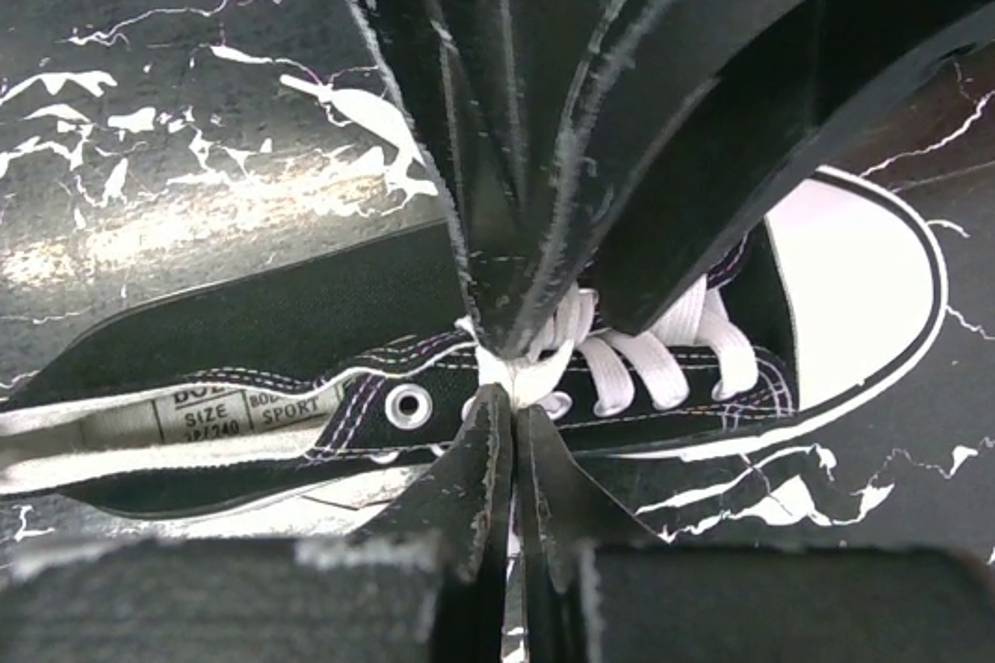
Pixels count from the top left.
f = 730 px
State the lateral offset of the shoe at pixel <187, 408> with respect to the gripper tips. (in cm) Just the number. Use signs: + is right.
-7.8

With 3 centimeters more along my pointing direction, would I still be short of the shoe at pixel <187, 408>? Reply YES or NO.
NO

